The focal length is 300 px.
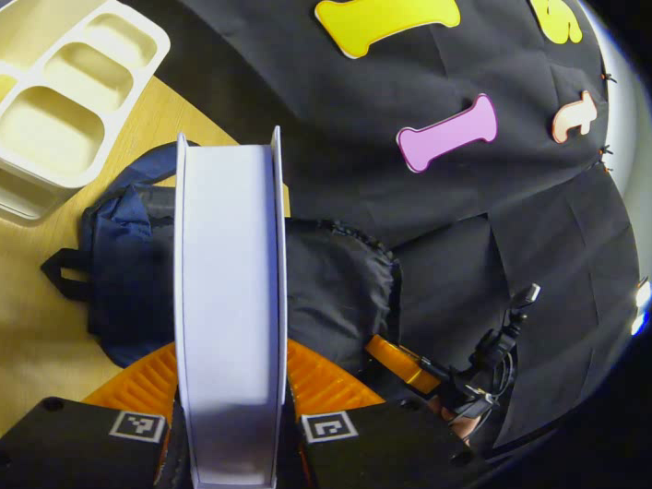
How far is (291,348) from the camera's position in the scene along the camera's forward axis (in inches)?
5.14

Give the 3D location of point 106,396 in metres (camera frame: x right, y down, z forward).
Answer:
(-0.067, 0.063, 0.067)

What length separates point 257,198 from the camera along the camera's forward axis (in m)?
0.117

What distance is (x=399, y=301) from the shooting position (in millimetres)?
352

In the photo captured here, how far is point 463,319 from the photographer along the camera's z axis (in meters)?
1.019

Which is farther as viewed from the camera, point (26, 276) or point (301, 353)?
point (26, 276)

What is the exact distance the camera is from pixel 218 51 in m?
0.400

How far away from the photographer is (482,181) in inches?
30.87

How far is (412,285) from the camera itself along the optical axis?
3.093 ft

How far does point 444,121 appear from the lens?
0.631 metres

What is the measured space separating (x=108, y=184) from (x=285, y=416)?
1.260 ft

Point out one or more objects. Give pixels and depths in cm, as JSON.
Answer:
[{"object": "book", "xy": [230, 297], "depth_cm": 10.6}]

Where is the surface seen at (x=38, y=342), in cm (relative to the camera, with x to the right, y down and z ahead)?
(-27.1, 12.7, 17.3)

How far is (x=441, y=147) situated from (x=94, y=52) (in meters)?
0.737

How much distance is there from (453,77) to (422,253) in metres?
0.550

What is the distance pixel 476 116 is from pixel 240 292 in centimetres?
75.6

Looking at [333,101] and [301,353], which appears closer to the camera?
[301,353]
